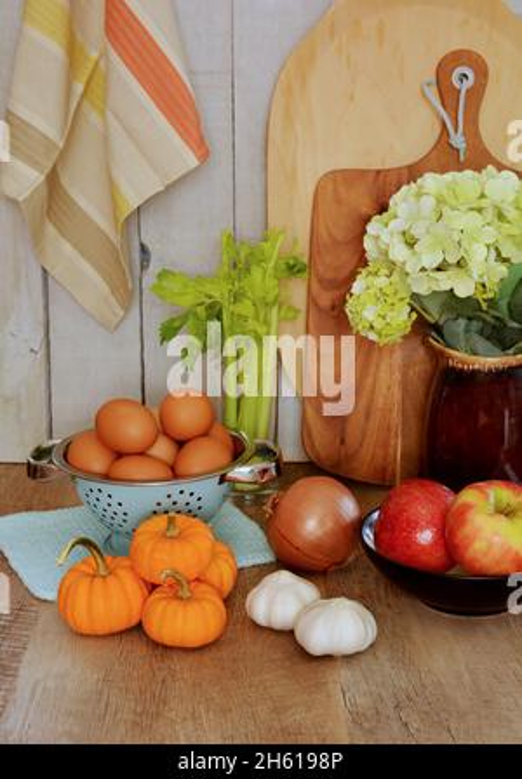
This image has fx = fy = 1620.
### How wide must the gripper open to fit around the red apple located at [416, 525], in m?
0.07 m

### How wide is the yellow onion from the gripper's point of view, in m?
0.08 m

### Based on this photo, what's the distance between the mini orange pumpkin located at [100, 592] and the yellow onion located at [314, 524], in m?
0.20 m

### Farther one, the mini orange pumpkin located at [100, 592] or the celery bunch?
the celery bunch

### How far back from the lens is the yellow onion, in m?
1.37 m

